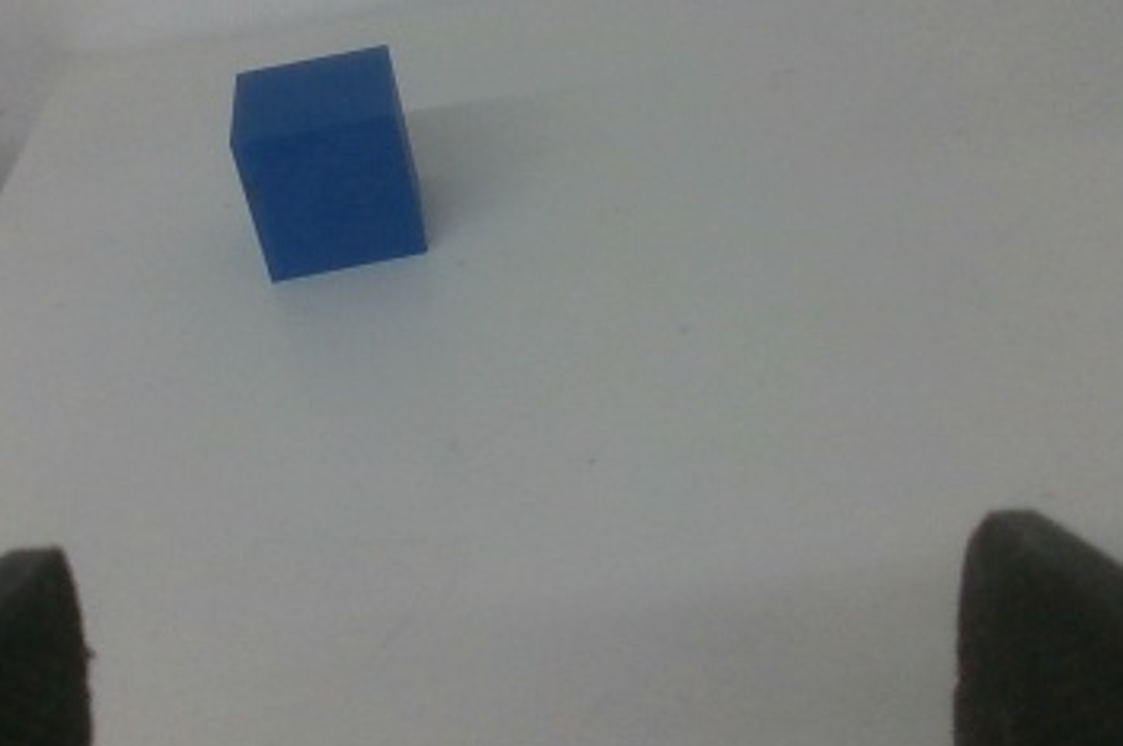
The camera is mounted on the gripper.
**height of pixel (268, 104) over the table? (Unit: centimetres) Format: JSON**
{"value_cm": 5.2}

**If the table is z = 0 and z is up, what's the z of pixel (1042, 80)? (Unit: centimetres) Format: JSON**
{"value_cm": 0.0}

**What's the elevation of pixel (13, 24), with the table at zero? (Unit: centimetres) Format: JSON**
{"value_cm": 2.3}

